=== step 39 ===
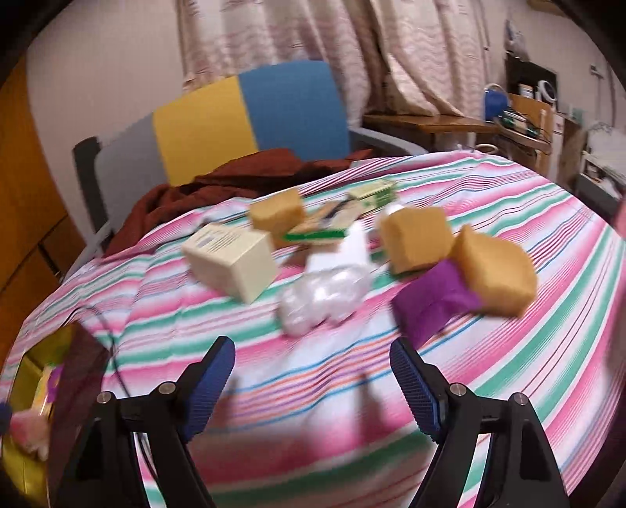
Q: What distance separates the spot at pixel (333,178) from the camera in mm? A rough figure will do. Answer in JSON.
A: {"answer_mm": 371}
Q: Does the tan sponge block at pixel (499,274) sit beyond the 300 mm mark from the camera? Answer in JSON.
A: {"answer": false}
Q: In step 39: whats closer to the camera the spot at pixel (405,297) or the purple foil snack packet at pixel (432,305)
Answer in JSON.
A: {"answer": "purple foil snack packet at pixel (432,305)"}
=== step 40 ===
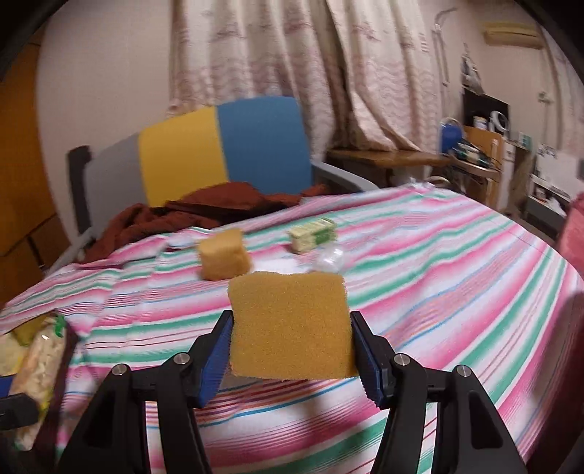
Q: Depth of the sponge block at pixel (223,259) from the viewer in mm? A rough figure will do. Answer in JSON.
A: {"answer_mm": 274}
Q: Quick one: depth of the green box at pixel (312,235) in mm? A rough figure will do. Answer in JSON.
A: {"answer_mm": 324}
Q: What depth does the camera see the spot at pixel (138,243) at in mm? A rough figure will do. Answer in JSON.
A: {"answer_mm": 365}
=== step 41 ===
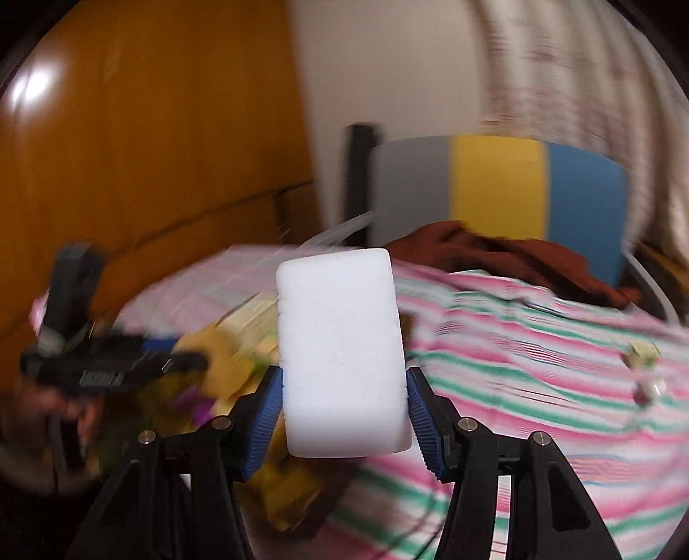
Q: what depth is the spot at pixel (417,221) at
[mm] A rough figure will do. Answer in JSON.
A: {"answer_mm": 1018}
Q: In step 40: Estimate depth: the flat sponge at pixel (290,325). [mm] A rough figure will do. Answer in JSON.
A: {"answer_mm": 103}
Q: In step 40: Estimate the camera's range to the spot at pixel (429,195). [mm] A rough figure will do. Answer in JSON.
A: {"answer_mm": 467}
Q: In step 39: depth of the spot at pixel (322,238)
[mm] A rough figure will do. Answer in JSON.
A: {"answer_mm": 217}
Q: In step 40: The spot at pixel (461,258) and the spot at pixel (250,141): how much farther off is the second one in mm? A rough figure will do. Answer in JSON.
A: {"answer_mm": 589}
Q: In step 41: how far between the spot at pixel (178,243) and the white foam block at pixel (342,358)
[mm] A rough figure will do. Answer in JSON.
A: {"answer_mm": 1038}
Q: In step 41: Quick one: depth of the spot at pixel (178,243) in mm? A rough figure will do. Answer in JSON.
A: {"answer_mm": 881}
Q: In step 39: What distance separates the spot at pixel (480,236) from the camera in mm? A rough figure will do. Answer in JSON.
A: {"answer_mm": 155}
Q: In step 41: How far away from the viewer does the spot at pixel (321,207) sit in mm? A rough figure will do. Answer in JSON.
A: {"answer_mm": 1605}
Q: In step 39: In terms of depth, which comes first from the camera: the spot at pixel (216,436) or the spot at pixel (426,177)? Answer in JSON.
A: {"answer": "spot at pixel (216,436)"}
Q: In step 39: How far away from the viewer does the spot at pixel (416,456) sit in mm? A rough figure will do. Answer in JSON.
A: {"answer_mm": 99}
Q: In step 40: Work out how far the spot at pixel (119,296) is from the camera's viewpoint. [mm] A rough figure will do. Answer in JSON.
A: {"answer_mm": 275}
